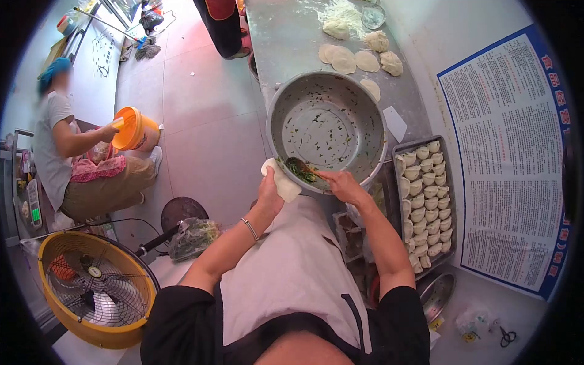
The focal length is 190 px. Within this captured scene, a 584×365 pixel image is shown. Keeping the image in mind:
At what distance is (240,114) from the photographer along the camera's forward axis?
1.42 metres

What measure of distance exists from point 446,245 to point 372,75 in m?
0.90

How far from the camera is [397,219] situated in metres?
0.69

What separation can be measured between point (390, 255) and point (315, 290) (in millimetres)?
245

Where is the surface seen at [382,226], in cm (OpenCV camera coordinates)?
(20.3, 9.9, 38.6)

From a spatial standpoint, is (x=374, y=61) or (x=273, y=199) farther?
(x=374, y=61)

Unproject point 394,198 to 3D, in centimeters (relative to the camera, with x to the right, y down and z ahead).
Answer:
(41.6, 6.5, 68.5)

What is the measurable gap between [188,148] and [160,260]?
0.90 meters

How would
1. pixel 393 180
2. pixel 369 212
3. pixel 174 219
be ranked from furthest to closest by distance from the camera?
pixel 174 219
pixel 393 180
pixel 369 212

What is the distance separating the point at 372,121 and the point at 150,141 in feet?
4.61

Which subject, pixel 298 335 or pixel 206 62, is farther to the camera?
pixel 206 62

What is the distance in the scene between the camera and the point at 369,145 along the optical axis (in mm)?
632

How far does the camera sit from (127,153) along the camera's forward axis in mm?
1162

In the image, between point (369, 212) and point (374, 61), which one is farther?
point (374, 61)

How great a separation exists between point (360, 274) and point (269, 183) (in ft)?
4.12

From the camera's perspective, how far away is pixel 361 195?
0.43m

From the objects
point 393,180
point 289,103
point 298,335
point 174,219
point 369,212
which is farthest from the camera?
point 174,219

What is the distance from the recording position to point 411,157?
634 millimetres

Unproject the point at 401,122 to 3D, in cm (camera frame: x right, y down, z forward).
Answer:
(48.3, -26.2, 70.7)

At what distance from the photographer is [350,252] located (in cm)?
119.6

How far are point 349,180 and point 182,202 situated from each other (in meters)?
1.26

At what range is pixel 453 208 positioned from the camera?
668 millimetres

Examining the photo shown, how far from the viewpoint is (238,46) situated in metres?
1.19
